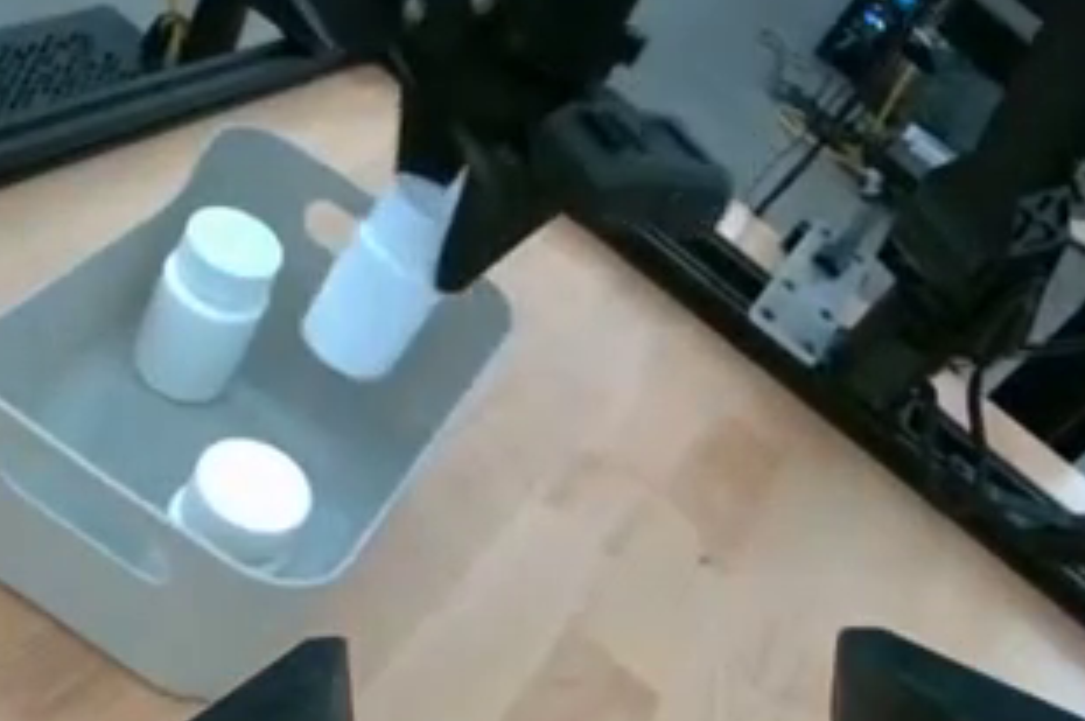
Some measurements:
Q: The bottle at (218, 271) — real length?
A: At full length, the bottle at (218, 271) measures close to 7.7 cm.
Q: Is the bottle at (218, 271)'s width under 5 cm? True or false?
A: True.
